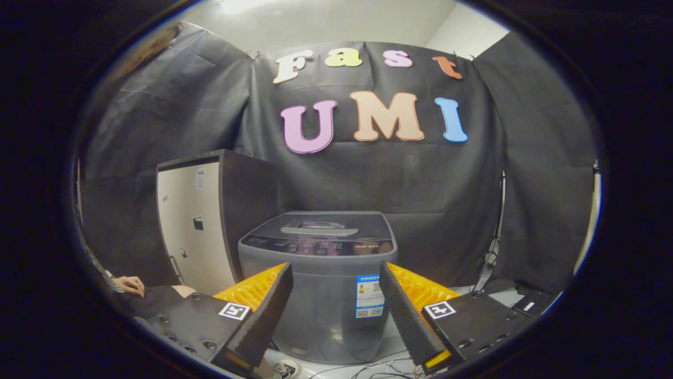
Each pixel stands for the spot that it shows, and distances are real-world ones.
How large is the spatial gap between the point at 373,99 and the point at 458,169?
559mm

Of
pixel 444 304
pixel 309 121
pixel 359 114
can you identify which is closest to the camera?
pixel 444 304

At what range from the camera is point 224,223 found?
35.7 centimetres

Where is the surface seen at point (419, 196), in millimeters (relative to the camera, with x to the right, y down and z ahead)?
(377, 37, 762)

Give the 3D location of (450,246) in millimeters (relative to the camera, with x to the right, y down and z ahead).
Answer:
(587, 330, 752)

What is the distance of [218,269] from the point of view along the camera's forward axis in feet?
1.201

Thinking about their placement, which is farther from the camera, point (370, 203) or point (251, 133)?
point (251, 133)

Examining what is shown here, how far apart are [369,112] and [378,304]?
82.3 cm

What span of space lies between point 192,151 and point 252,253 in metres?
0.677

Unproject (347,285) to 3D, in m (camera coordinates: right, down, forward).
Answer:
(0.021, 0.227, 0.323)

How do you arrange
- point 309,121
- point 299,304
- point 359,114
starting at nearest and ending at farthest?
1. point 299,304
2. point 359,114
3. point 309,121

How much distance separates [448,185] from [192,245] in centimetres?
102.9

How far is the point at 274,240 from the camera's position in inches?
15.84

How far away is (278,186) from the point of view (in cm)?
89.5

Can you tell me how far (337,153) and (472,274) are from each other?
3.788 feet

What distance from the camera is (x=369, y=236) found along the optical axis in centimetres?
41.6

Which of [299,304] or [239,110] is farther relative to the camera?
[239,110]

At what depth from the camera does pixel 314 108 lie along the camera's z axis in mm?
803

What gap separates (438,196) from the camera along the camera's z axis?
0.745 metres

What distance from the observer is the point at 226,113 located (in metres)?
0.744

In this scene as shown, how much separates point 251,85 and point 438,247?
148.0 centimetres

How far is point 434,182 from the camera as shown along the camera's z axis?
748mm

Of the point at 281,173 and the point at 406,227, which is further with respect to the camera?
the point at 281,173
